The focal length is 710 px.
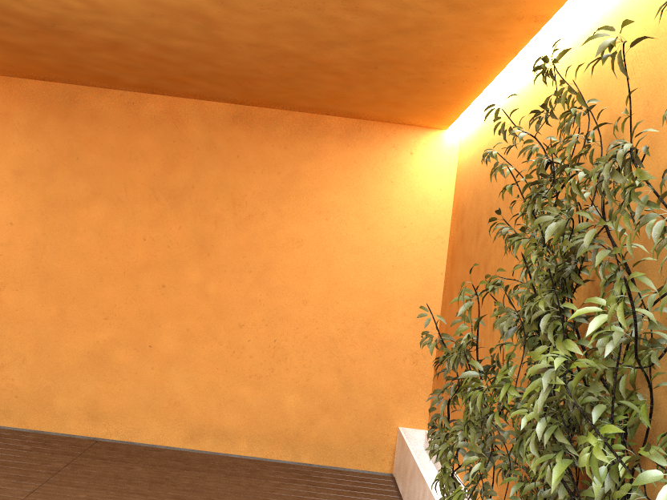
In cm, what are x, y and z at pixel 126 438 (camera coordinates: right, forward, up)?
(-177, 608, -161)

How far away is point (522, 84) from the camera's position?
4320 mm

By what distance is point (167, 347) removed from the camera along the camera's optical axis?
20.0 ft

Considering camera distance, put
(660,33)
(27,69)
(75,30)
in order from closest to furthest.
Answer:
1. (660,33)
2. (75,30)
3. (27,69)

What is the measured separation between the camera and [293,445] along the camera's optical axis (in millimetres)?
6115

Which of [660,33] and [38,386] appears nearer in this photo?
[660,33]

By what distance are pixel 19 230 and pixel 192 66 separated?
2286mm

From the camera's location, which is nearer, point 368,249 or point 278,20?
point 278,20

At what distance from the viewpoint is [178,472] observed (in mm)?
5379

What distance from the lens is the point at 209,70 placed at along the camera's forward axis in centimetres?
515

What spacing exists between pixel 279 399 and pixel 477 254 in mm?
2231

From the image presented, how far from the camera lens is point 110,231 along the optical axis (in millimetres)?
6125

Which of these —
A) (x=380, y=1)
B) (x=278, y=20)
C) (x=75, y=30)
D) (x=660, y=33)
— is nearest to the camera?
(x=660, y=33)

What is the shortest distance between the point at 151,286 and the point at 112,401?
1030 millimetres

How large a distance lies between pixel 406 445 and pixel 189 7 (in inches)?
142

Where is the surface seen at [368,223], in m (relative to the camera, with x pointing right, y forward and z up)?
(0.30, 6.18, 0.23)

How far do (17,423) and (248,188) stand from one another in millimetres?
2815

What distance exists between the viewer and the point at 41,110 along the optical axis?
20.1 feet

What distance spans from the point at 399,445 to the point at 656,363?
14.3 feet

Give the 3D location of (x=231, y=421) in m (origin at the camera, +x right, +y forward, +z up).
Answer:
(-0.88, 6.11, -1.47)

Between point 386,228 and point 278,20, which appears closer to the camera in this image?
point 278,20

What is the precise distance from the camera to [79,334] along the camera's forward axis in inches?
240

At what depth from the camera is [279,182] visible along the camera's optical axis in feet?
20.2
